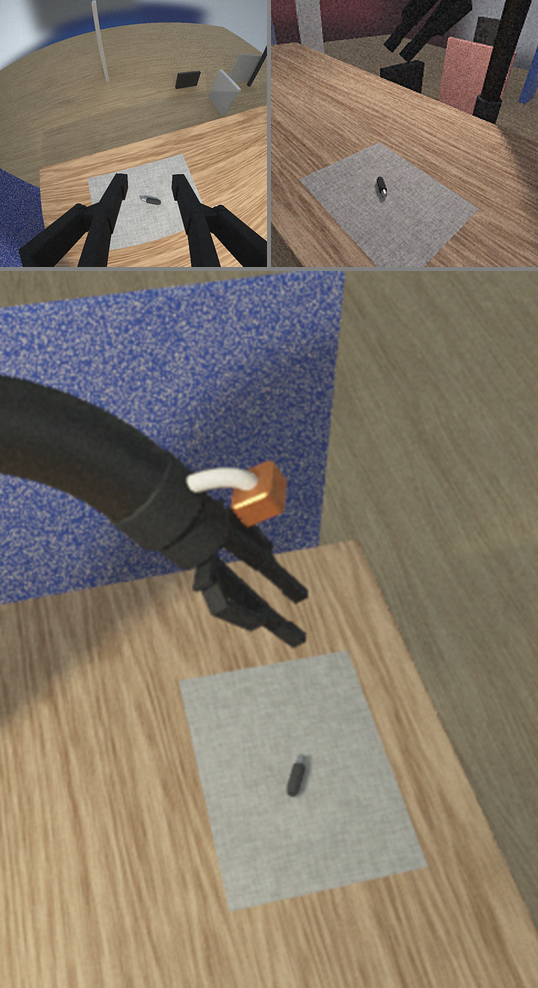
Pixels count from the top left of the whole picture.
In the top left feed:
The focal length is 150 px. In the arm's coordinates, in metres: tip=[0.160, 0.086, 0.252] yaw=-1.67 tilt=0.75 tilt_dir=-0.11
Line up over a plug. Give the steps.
Plug: pixel (151, 200)
Spot straight below the gripper: (147, 204)
Offset right in the image ≈ 0.009 m
Offset up in the image ≈ 0.009 m
Image right, in the arm's axes = (cos(yaw), sin(yaw)) = (cos(-1.67), sin(-1.67)) = (-0.099, -0.995)
Image up, in the arm's axes = (-sin(yaw), cos(yaw)) = (0.995, -0.099)
Move = offset right × image right + offset up × image up = 0.009 × (-0.099, -0.995) + 0.009 × (0.995, -0.099) = (0.008, -0.010) m
Target = tip + move = (0.160, 0.086) + (0.008, -0.010) = (0.168, 0.076) m
Length of the move = √(0.008² + (-0.010)²) = 0.013 m
Lined up to begin with (within 0.02 m)? 0.013 < 0.02, so yes
